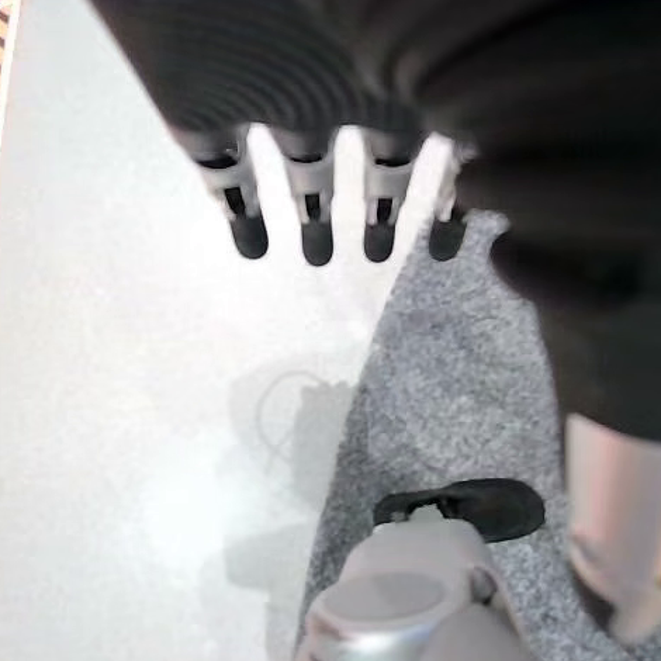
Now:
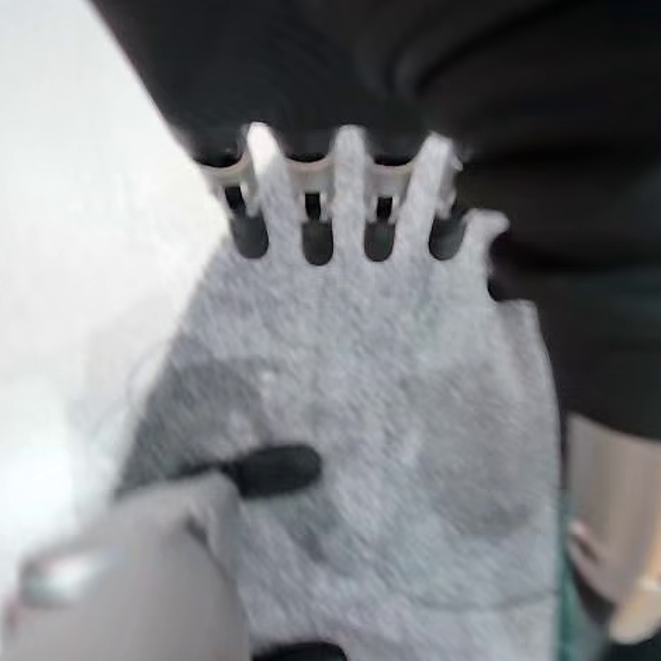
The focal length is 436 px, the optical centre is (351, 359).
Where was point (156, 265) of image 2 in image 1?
[350, 293]
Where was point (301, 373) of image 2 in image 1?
[507, 396]
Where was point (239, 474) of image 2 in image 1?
[455, 507]
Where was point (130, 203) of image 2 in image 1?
hidden
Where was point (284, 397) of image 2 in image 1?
[489, 423]
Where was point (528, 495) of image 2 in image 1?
out of view
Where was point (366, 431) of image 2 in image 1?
hidden
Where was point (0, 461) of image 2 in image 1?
[221, 486]
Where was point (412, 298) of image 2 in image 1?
hidden
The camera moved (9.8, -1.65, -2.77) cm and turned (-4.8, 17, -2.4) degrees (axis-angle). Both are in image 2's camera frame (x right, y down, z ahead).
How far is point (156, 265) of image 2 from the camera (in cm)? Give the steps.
In image 1: (350, 293)
Lens distortion: small
Corrected for the turn = (350, 293) rotated by (4.8, -17, 2.4) degrees = (219, 248)
Parallax in x = 219 - 156 = 63 px
Pixels from centre = 219 - 351 = -132 px
Depth = (focal length · move right - pixels from centre · move ahead) / parallax = (436 · 9.8 - (-132) · (-2.77)) / 63 = (4272.8 - 365.64) / 63 = 3907.16 / 63 = 62.0 cm
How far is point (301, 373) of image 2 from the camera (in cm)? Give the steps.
In image 1: (507, 396)
Lens distortion: small
Corrected for the turn = (507, 396) rotated by (4.8, -17, 2.4) degrees = (370, 362)
Parallax in x = 370 - 301 = 69 px
Pixels from centre = 370 - 351 = 19 px
Depth = (focal length · move right - pixels from centre · move ahead) / parallax = (436 · 9.8 - 19 · (-2.77)) / 69 = (4272.8 - (-52.63)) / 69 = 4325.43 / 69 = 62.7 cm
